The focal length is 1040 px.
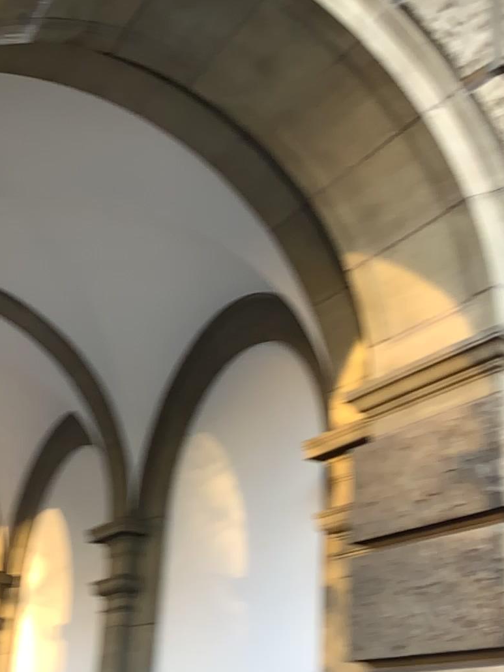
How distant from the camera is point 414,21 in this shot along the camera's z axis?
4.48 metres

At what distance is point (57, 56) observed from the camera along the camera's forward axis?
4486 millimetres

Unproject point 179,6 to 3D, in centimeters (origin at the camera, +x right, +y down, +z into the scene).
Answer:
(-31, -139, 441)

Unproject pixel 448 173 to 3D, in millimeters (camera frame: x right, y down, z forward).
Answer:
(841, -695, 4458)

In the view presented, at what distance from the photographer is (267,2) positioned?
4.37 meters

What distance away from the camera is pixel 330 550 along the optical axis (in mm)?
4789

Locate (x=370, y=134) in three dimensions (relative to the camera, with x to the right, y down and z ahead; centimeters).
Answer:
(53, -91, 468)

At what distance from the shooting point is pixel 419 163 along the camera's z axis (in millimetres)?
4582

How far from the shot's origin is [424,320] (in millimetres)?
4655

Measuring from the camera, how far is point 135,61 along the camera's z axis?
15.5 ft

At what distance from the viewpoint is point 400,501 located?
14.5 feet

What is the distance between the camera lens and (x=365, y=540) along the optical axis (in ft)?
15.0
